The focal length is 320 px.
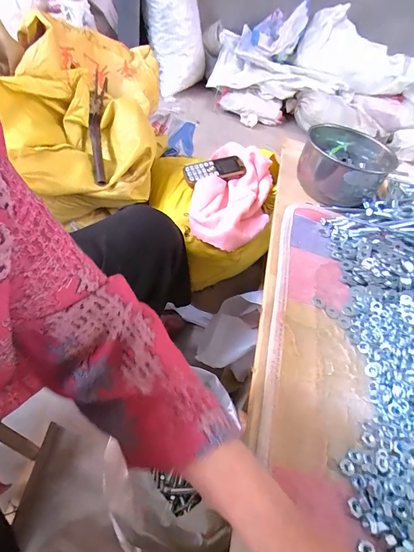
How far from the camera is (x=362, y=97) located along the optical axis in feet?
7.55

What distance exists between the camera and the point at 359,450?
12.30 inches

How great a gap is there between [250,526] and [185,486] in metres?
0.48

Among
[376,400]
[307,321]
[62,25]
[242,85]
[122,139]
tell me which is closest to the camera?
[376,400]

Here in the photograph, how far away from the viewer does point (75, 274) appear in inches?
9.25

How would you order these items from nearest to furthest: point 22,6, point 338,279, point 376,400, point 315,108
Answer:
point 376,400, point 338,279, point 22,6, point 315,108

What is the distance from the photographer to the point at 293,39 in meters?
1.60

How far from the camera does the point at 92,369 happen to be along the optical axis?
25.6 centimetres

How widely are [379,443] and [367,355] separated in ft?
0.33

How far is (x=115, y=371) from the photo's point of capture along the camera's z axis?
0.852 feet

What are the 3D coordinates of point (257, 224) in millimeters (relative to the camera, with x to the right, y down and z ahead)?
(96, -98, 603)

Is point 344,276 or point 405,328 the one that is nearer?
point 405,328

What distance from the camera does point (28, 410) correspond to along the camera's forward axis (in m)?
0.70

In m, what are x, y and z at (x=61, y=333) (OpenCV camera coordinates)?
(-0.111, 0.044, 0.240)

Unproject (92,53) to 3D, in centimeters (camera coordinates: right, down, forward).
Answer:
(-27.0, -52.5, 74.7)

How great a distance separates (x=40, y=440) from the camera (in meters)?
0.68

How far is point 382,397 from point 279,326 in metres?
0.13

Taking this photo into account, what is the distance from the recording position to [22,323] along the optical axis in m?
0.23

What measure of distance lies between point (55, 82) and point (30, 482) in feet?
2.57

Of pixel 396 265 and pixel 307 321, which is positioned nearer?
pixel 307 321

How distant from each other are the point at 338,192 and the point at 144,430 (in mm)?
503

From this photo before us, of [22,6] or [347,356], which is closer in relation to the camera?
[347,356]

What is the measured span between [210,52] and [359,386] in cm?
188.6
